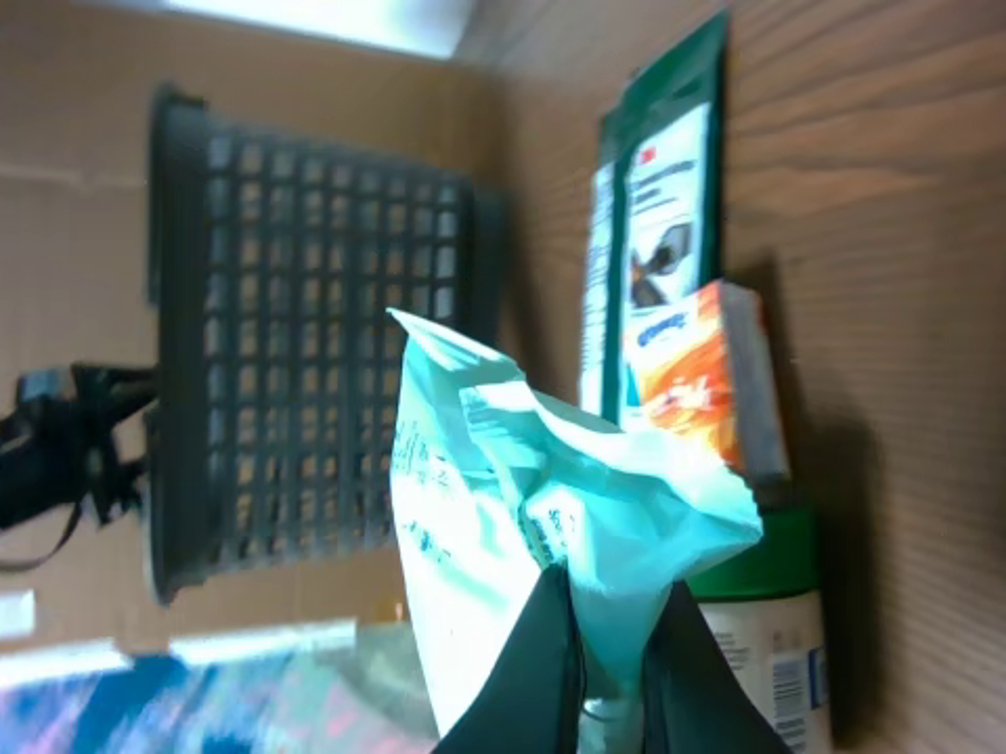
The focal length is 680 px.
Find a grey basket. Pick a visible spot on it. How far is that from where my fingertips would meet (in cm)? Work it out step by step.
Where the fingertips would meet: at (598, 623), depth ≈ 9.5 cm
Grey basket: at (315, 231), depth ≈ 54.7 cm
Forward = object depth - fingertip depth = 54.7 - 9.5 = 45.2 cm
Right of the fingertips ≈ -22.9 cm
Down from the fingertips ≈ -15.0 cm
Distance = √(forward² + right² + down²) = √(45.2² + (-22.9)² + (-15.0)²) = 52.8 cm
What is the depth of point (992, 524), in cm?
17.0
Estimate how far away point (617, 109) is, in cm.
39.0
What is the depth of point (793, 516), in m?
0.211
